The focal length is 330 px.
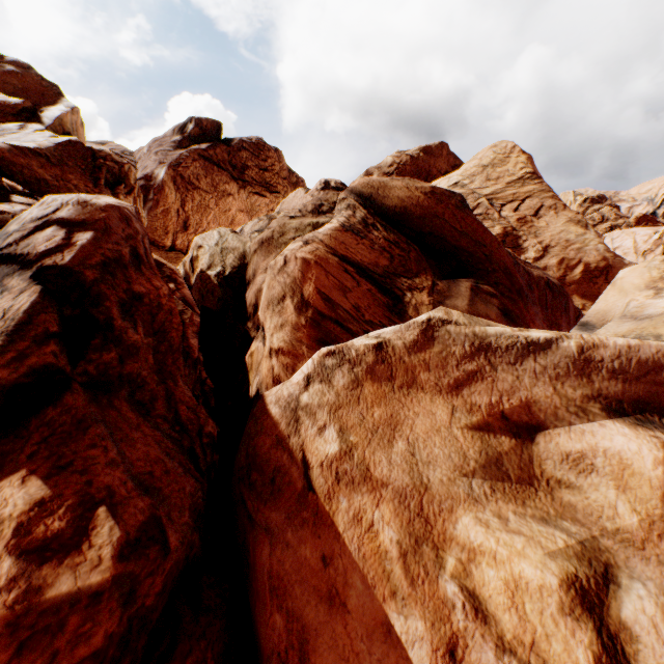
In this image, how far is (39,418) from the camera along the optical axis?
11.4ft

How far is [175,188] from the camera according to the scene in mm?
29156

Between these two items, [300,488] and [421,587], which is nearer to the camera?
[421,587]

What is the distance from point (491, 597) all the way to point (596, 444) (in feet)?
6.63

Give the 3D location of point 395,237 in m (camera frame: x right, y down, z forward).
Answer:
(2.06, -3.06, 10.70)

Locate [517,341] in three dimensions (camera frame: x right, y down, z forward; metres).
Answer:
(2.48, 0.13, 4.44)

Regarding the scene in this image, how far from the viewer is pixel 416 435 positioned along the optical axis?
471cm

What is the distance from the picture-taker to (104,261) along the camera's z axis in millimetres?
4742

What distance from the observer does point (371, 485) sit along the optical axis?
440 centimetres

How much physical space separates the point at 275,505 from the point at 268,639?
1.46 m

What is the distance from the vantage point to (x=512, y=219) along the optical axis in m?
34.9

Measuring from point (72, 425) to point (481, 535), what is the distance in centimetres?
477

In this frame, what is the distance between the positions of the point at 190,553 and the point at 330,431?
2.31 meters

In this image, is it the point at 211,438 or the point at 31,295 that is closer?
the point at 31,295

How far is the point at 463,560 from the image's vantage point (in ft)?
12.5

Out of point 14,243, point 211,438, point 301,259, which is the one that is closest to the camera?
point 14,243

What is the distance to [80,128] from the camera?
1645 cm

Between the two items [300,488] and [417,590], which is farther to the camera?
[300,488]

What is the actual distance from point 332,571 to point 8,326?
474 cm

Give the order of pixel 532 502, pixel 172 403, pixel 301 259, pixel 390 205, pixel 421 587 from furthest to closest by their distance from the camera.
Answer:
1. pixel 390 205
2. pixel 301 259
3. pixel 172 403
4. pixel 532 502
5. pixel 421 587

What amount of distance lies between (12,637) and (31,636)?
0.36ft

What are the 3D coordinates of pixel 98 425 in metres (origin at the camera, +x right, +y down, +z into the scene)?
(-2.64, 1.06, 3.74)

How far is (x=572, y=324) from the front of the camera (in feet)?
48.4
